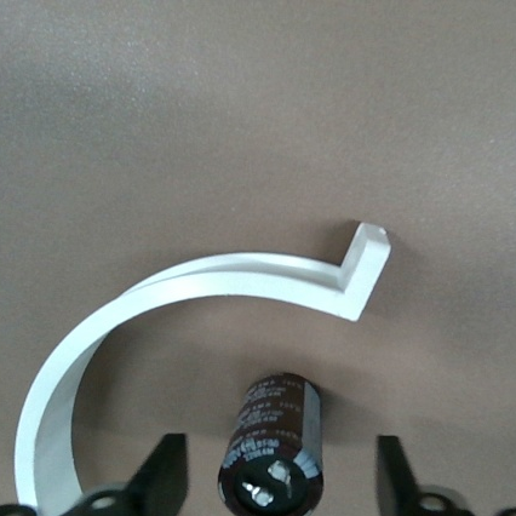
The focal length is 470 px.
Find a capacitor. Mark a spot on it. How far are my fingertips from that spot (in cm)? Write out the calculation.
Where the fingertips would meet: at (280, 473), depth ~ 16.4 cm
Capacitor: at (270, 477), depth ~ 12.9 cm
Ahead = object depth - fingertip depth = 12.9 - 16.4 = -3.5 cm
Right of the fingertips ~ -0.1 cm
Down from the fingertips ~ -1.2 cm
Straight-line distance = sqrt(ahead**2 + right**2 + down**2) = sqrt((-3.5)**2 + (-0.1)**2 + (-1.2)**2) = 3.7 cm
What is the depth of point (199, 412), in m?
0.172
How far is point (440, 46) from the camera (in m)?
0.139
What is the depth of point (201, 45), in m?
0.140
